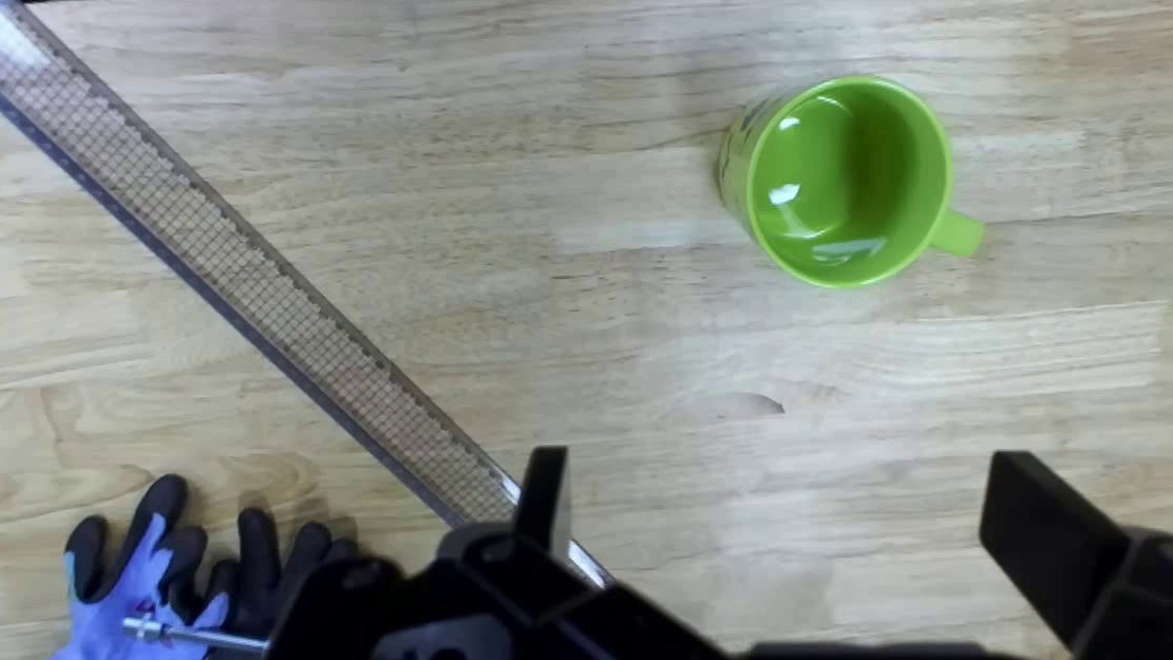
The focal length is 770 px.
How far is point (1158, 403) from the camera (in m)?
0.459
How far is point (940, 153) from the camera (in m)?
0.310
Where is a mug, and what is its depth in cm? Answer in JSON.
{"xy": [855, 189], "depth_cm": 40.3}
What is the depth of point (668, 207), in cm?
41.0
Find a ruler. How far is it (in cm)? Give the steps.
Pixel: (221, 253)
Opposite edges: (199, 295), (257, 231)
Size in the image = sqrt((257 - 199)**2 + (295 - 231)**2) = 86 px
Real size ~ 4.8 cm
Distance = focal length * real size / size in the image = 770 * 4.8 / 86 = 43.0 cm
